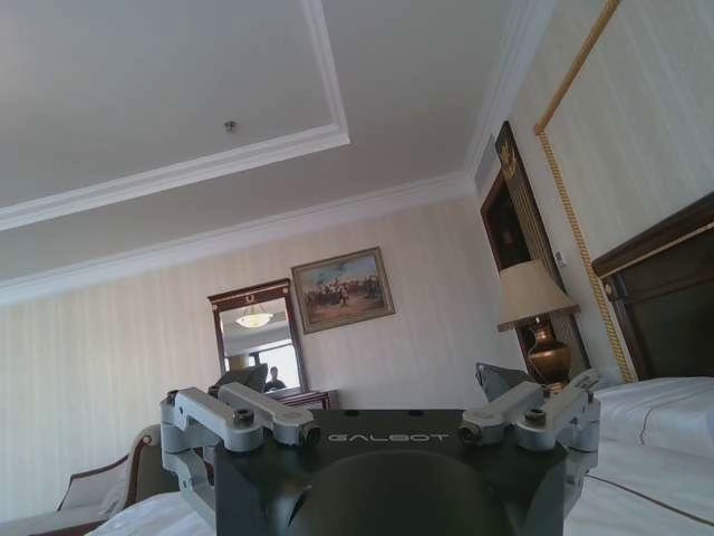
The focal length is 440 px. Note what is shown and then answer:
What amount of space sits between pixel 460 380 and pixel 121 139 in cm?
299.7

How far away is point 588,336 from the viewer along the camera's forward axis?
2295 millimetres

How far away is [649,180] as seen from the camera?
60.24 inches

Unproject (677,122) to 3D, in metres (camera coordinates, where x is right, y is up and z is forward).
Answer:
(1.012, 0.462, 1.345)

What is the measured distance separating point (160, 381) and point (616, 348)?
347.1 cm

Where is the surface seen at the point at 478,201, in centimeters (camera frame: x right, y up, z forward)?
(111.2, 61.2, 385.1)

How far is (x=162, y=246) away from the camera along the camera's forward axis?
4.024 m

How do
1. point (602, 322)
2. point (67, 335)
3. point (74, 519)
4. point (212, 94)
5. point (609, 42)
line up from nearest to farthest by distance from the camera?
point (609, 42)
point (602, 322)
point (212, 94)
point (74, 519)
point (67, 335)

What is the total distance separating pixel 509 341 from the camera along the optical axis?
3576 mm

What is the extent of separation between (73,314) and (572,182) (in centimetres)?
422.1

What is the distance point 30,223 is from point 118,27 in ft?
6.313

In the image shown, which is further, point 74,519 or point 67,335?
point 67,335

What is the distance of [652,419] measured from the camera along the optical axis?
1120 mm

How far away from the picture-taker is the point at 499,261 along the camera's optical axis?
3621 millimetres

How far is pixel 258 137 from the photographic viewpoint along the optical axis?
2.991 meters

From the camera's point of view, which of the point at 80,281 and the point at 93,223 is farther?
the point at 80,281

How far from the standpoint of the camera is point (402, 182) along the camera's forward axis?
388.6 centimetres

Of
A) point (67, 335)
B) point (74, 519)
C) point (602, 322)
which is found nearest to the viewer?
point (602, 322)

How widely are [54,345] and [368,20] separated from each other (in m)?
3.884

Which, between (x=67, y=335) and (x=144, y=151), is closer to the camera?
(x=144, y=151)

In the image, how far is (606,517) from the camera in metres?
0.778

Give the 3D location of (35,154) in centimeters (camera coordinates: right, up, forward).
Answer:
(-193.5, 71.0, 264.4)

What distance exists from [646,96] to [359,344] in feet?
8.906
